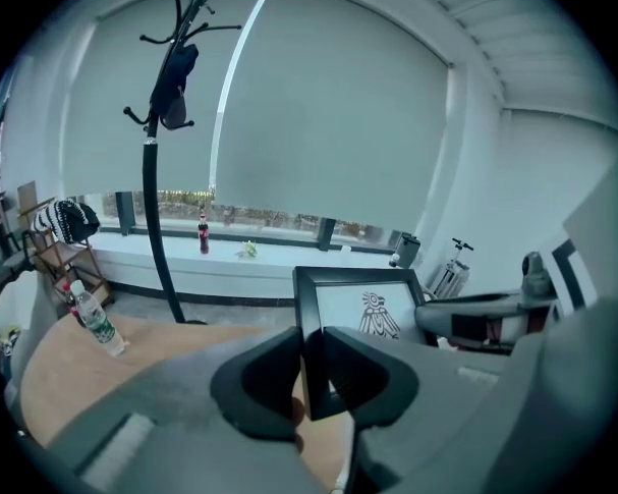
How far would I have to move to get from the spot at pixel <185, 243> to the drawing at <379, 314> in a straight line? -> roughly 119.7 cm
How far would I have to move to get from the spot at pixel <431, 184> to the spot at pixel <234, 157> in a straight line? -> roughly 158.4 cm
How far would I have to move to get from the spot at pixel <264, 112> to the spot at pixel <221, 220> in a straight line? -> roughly 78.5 cm
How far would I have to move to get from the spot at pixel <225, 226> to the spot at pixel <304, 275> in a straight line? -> roughly 114.8 cm
